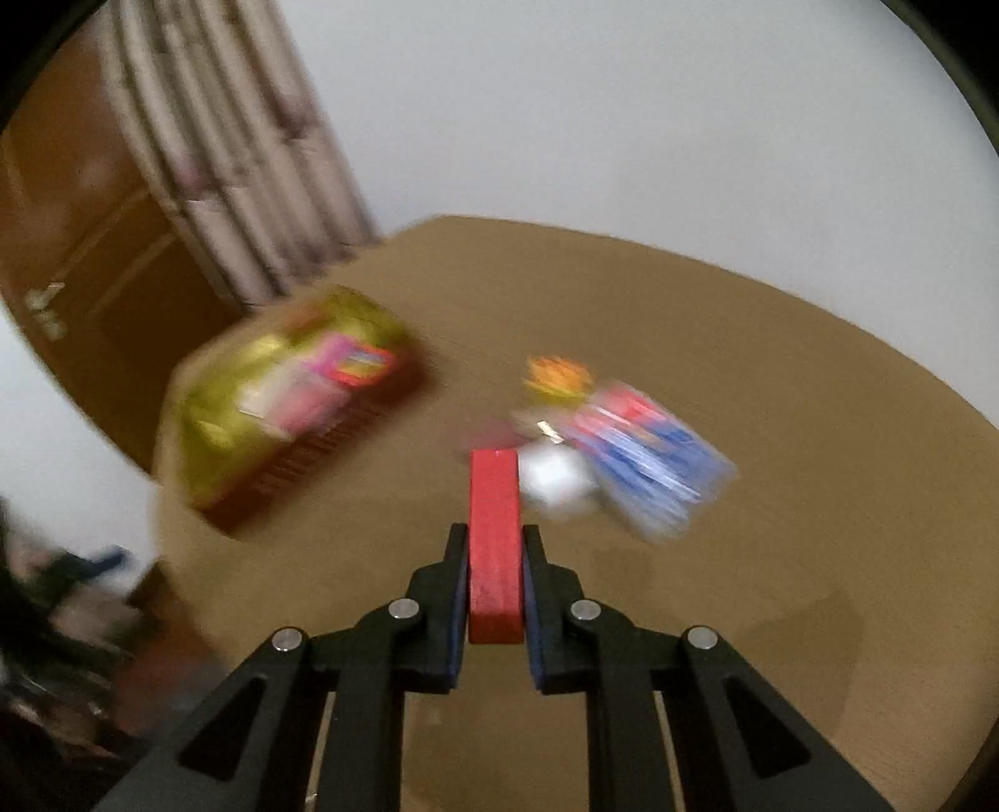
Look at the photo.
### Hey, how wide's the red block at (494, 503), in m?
~0.015 meters

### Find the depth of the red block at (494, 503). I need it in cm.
~11.3 centimeters

